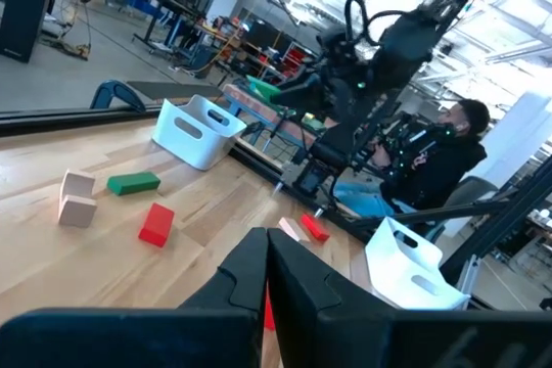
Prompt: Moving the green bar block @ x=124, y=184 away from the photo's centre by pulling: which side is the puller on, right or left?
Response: Left

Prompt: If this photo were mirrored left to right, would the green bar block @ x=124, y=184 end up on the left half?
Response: No

